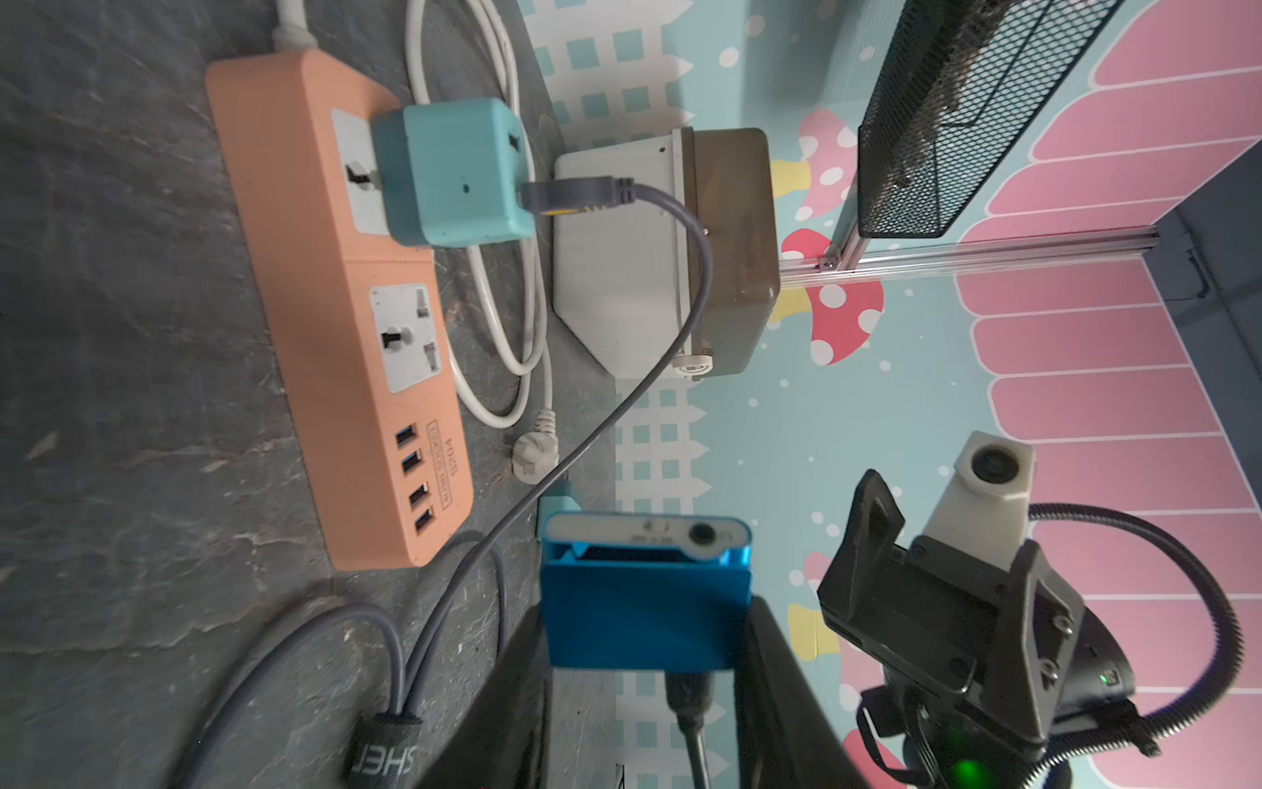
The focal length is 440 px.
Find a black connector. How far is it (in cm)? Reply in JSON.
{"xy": [567, 195], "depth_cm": 14.9}
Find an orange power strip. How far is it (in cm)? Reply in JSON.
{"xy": [348, 288], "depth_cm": 13.4}
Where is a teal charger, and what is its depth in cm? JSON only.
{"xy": [453, 146], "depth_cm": 14.3}
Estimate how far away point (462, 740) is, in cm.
6.3
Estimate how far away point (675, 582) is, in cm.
8.0
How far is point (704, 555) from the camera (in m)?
0.08
